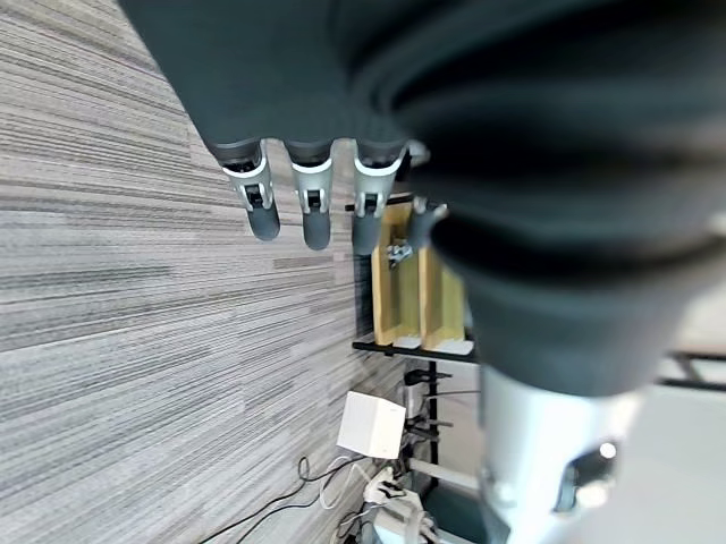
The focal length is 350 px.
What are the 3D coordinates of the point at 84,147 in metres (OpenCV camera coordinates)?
(-0.469, -0.240, 0.566)

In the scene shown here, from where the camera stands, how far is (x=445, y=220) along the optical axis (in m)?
0.072

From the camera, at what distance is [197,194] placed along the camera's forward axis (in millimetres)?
751

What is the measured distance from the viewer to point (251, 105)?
7.8 cm

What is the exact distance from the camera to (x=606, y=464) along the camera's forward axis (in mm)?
79

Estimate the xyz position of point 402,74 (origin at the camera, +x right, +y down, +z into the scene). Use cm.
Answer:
(0.5, -3.7, 5.8)

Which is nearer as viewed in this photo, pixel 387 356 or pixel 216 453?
pixel 216 453

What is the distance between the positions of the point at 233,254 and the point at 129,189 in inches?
9.97

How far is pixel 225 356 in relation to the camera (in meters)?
0.840

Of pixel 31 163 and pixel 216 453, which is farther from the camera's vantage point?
pixel 216 453

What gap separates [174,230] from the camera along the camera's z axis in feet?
2.329

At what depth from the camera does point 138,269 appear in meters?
0.655

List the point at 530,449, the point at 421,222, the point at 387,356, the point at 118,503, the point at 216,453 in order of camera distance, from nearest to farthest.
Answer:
the point at 530,449
the point at 421,222
the point at 118,503
the point at 216,453
the point at 387,356

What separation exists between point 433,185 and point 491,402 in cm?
5.3

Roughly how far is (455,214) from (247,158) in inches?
2.94

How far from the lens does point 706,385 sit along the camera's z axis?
0.882m

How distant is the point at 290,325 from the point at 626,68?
1.042 m

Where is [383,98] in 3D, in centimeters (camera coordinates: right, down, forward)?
(0.2, -3.7, 6.6)

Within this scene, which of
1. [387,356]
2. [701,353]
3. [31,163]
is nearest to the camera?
[31,163]

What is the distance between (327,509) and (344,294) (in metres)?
0.765

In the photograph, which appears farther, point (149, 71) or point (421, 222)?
point (149, 71)

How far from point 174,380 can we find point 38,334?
0.826 feet

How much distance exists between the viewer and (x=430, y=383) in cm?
218.0
